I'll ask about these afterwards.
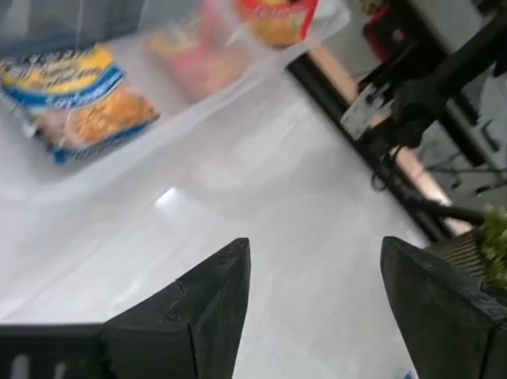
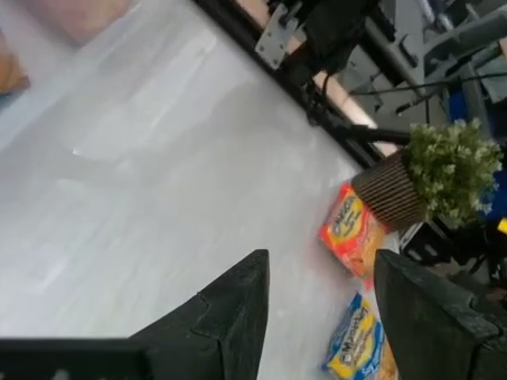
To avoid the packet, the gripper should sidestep left.
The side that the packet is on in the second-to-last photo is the left.
